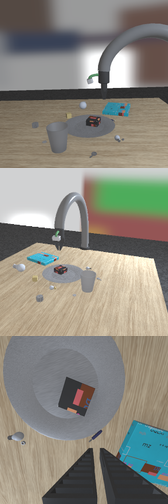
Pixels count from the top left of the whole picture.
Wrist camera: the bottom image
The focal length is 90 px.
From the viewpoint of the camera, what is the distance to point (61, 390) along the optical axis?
20.8cm

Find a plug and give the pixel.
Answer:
(96, 435)

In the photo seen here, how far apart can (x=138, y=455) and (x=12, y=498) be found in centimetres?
44.1

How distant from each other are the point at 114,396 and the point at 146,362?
3.95 inches

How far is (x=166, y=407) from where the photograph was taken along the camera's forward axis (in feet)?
0.70

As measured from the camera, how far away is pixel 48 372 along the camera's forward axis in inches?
7.79

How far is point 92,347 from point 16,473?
1.340 feet

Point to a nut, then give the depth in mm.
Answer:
(22, 443), 255 mm

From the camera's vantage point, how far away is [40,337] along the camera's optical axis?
6.84 inches

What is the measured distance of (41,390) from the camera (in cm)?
21.0

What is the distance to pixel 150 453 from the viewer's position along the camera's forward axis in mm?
225

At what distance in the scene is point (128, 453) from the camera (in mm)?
228

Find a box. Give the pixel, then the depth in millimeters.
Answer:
[75,396], 179 millimeters

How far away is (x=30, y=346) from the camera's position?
0.18 m

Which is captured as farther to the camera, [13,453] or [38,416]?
[13,453]

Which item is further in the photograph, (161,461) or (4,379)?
(161,461)

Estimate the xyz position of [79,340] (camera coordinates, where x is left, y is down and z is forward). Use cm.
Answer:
(0.8, -16.0, 17.3)

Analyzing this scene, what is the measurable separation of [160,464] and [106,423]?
0.19 metres

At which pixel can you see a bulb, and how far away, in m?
[16,436], 0.227 m

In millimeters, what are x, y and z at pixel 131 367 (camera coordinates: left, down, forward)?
(-106, -117, 191)

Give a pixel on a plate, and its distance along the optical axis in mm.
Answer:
(47, 371), 197 mm
